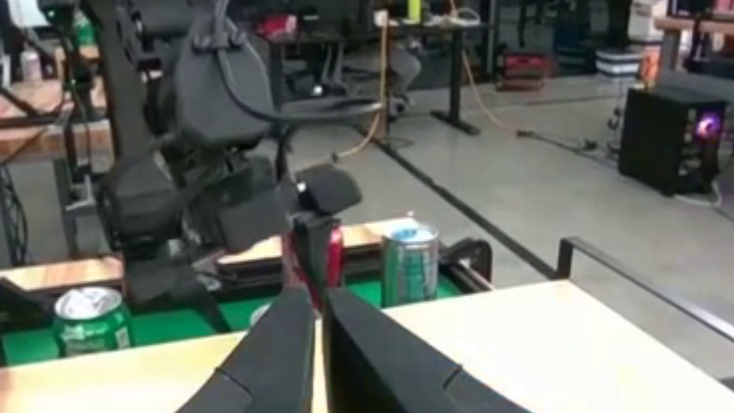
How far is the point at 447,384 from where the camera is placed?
0.07 meters

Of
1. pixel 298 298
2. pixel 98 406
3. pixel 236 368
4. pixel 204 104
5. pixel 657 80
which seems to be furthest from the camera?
pixel 657 80

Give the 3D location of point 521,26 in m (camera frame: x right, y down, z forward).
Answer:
(0.537, -0.641, 2.433)

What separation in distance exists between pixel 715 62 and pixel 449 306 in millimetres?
1804

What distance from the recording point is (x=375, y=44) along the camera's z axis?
2.05 metres

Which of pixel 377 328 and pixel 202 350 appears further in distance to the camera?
pixel 202 350

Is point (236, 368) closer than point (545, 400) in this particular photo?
Yes

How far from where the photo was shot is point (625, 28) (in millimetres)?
2334

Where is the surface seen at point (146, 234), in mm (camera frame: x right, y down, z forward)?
(-152, 19, 428)

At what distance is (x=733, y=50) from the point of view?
1906 mm

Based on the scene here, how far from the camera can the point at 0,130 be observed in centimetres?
103.4

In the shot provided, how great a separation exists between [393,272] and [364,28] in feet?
5.07

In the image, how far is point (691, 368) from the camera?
1.122ft

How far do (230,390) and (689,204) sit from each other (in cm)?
263.2

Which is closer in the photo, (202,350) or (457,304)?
(202,350)

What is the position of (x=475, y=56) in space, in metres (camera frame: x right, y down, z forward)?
(0.376, -0.535, 2.415)

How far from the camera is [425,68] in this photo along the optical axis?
7.685 feet

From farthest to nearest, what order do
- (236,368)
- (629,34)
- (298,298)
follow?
(629,34) → (298,298) → (236,368)

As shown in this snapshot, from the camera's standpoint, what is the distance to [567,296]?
396 mm

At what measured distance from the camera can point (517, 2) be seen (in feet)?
7.93

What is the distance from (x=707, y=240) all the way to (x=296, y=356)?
2.37m

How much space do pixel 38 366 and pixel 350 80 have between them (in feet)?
6.06

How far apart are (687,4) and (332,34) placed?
0.93m
